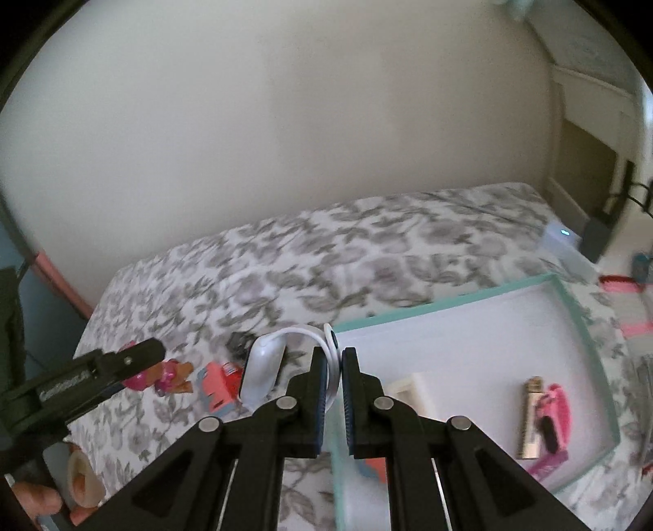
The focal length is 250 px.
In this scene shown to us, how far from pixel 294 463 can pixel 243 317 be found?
221 mm

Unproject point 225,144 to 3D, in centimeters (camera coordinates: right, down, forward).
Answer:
(-21.8, -29.7, 42.5)

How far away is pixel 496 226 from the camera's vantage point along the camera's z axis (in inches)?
13.06

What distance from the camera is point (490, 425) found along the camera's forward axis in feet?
0.583

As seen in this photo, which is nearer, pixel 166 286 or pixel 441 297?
pixel 441 297

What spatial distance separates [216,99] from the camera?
1.142 ft

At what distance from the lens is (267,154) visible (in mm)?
444

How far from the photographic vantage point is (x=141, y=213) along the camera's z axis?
54.9 cm

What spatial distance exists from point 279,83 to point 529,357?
55.5cm

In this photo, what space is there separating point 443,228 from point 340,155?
241 mm

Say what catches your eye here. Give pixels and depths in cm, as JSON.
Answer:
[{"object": "pink toy", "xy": [163, 378], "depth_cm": 15.2}]

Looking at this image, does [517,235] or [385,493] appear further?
[517,235]

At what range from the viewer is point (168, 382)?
0.510 feet

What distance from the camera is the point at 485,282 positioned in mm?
280

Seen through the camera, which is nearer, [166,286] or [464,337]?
[464,337]

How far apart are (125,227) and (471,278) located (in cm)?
90.7

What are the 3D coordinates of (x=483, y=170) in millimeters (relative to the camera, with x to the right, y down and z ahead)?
(320, -247, 412)

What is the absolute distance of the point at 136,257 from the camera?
2.213ft
